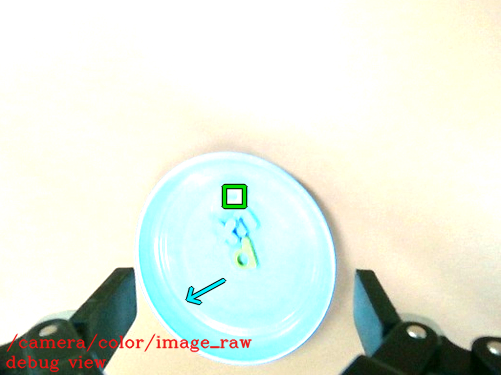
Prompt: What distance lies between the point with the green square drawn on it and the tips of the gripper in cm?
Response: 20.2 cm

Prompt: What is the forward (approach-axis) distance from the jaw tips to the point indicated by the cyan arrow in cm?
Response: 20.5 cm

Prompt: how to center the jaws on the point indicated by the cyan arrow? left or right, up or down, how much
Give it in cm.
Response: left by 7.1 cm / down by 10.9 cm

